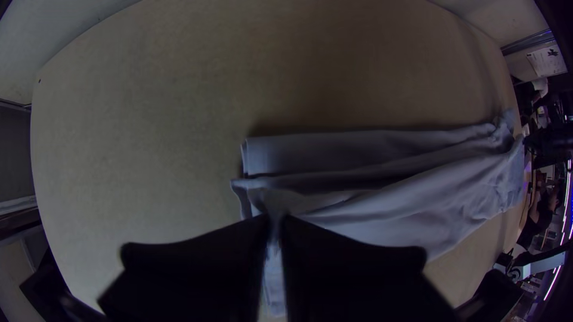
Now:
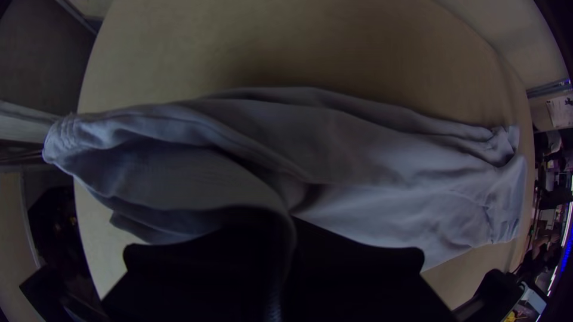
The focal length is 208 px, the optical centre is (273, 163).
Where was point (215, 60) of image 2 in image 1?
[96, 171]
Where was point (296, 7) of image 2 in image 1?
[144, 84]
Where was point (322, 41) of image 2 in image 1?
[168, 121]
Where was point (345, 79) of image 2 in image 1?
[195, 159]
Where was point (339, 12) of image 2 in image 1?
[188, 67]
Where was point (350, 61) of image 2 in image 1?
[198, 133]
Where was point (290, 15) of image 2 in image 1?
[139, 99]
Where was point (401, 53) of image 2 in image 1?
[274, 87]
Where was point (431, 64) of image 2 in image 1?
[330, 80]
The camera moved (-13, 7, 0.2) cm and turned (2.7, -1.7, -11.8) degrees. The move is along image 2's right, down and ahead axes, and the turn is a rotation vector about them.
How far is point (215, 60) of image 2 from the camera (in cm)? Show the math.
Match in image 1: (96, 171)
Lens distortion: too large to triangulate
Depth ≈ 16.3 cm
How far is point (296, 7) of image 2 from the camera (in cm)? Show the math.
Match in image 1: (144, 84)
Lens distortion: too large to triangulate
Depth ≈ 17.1 cm
